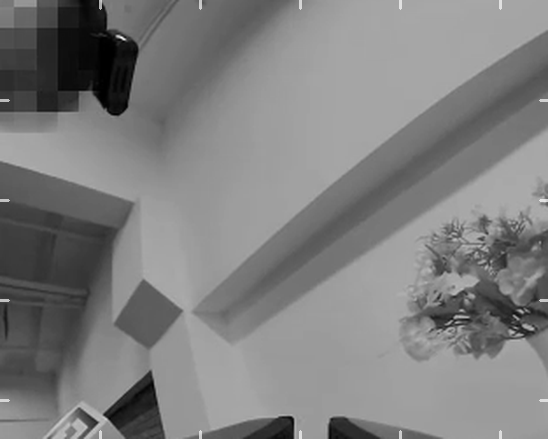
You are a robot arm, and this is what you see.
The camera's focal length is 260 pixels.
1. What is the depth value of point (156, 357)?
around 101.0 centimetres
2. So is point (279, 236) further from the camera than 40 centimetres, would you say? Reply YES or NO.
YES
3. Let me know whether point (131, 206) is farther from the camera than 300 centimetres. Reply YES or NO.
NO
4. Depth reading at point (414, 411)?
around 46.8 centimetres
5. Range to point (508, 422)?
around 32.0 centimetres
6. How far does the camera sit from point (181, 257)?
around 111.6 centimetres
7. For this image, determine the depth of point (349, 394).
around 59.5 centimetres
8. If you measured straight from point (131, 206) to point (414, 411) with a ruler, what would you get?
around 144.5 centimetres
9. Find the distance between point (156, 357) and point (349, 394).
around 84.4 centimetres
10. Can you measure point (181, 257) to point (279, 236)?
around 53.5 centimetres
